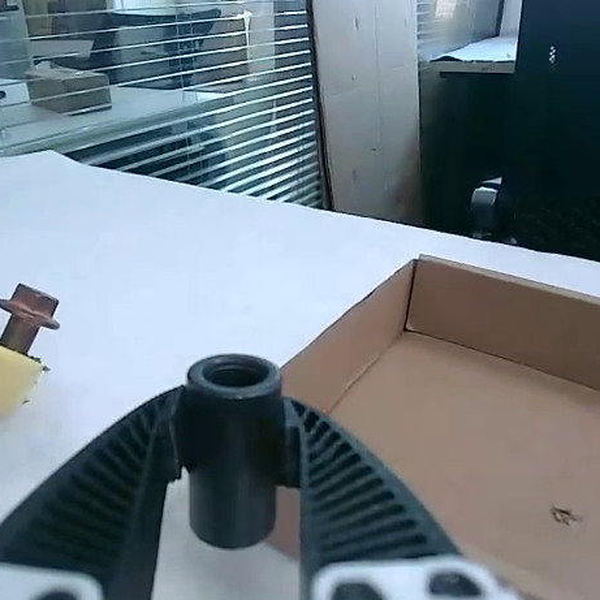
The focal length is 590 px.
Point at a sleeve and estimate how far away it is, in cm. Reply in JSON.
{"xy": [233, 449], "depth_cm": 11.9}
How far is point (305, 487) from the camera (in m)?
0.100
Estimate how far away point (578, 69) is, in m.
0.591
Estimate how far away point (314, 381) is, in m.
0.235
